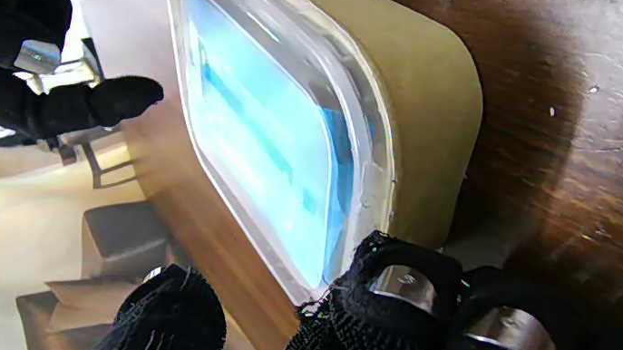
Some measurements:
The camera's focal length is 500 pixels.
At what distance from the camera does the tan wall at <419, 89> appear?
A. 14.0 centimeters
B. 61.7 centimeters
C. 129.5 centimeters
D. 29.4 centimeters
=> A
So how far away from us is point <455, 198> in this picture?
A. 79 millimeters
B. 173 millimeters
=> B
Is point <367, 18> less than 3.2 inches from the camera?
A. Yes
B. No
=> B
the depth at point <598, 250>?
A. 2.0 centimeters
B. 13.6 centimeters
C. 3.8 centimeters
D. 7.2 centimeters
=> B
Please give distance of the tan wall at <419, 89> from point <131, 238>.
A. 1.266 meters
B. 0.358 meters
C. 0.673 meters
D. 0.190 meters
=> C
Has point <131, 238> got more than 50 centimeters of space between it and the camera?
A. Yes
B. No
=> A
